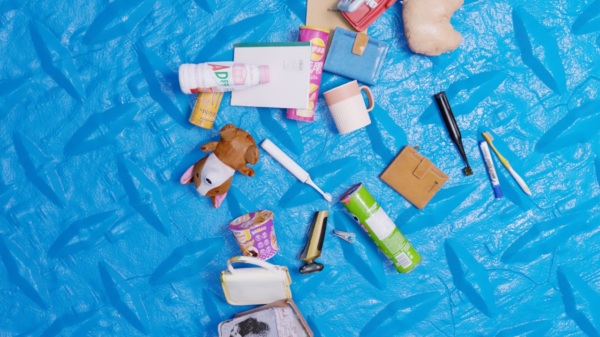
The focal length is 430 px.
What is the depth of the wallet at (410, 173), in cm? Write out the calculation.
Endpoints: (393, 159), (435, 194)
Actual span ≈ 13.1 cm
Apparent span = √((435 − 393)² + (194 − 159)²) = 55 px
Depth = focal length × actual span ÷ apparent span = 430 × 13.1 ÷ 55 = 102.4 cm
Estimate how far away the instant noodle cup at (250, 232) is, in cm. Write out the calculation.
Endpoints: (263, 209), (263, 260)
Actual span ≈ 12.3 cm
Apparent span = 260 − 209 = 51 px
Depth = focal length × actual span ÷ apparent span = 430 × 12.3 ÷ 51 = 103.7 cm
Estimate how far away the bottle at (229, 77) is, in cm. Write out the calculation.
Endpoints: (178, 79), (268, 73)
Actual span ≈ 20.4 cm
Apparent span = √((268 − 178)² + (79 − 73)²) = 90 px
Depth = focal length × actual span ÷ apparent span = 430 × 20.4 ÷ 90 = 97.5 cm
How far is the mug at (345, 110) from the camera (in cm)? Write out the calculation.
Endpoints: (343, 84), (360, 128)
Actual span ≈ 11.1 cm
Apparent span = √((360 − 343)² + (128 − 84)²) = 47 px
Depth = focal length × actual span ÷ apparent span = 430 × 11.1 ÷ 47 = 101.6 cm
